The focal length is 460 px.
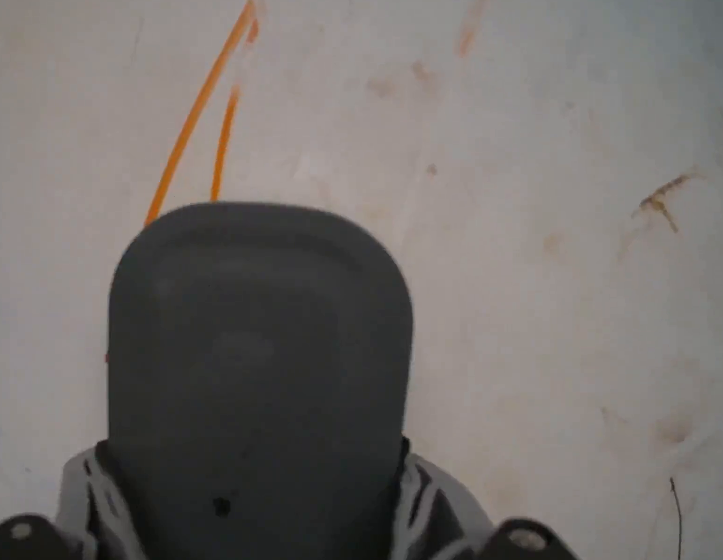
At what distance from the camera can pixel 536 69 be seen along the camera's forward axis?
92 millimetres

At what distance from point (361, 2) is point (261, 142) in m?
0.034

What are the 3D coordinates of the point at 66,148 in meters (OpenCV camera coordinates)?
(-0.069, -0.033, 0.098)

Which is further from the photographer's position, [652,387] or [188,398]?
[652,387]

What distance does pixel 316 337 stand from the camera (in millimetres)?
82

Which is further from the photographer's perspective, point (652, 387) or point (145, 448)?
point (652, 387)

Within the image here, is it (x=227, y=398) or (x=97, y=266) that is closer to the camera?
(x=227, y=398)

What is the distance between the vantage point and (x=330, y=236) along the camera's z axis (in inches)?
3.38

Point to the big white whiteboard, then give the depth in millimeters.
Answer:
(523,320), 102 millimeters

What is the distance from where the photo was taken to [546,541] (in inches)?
3.00

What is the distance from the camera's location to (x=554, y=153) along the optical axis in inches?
3.76

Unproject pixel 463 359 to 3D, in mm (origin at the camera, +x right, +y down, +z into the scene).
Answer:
(23, 17, 105)

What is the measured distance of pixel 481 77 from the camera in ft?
0.306

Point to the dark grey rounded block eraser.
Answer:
(257,361)

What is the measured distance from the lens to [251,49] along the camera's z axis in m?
0.093

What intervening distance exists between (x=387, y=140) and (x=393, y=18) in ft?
0.078

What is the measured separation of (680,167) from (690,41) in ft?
0.086

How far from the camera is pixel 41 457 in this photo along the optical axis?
11.6 centimetres
